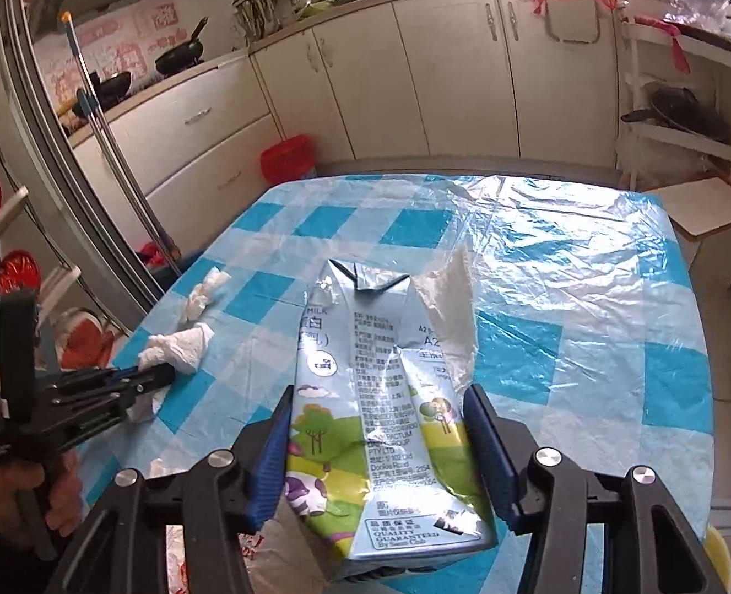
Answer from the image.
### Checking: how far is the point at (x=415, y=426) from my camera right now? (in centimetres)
9.7 cm

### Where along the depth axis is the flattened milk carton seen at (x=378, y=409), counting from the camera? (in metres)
0.100 m

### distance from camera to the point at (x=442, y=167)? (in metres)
1.287 m

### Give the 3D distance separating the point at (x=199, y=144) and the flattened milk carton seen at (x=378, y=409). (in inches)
56.9 in

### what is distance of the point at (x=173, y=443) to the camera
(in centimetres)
20.2 cm

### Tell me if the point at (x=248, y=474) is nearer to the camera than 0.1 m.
yes

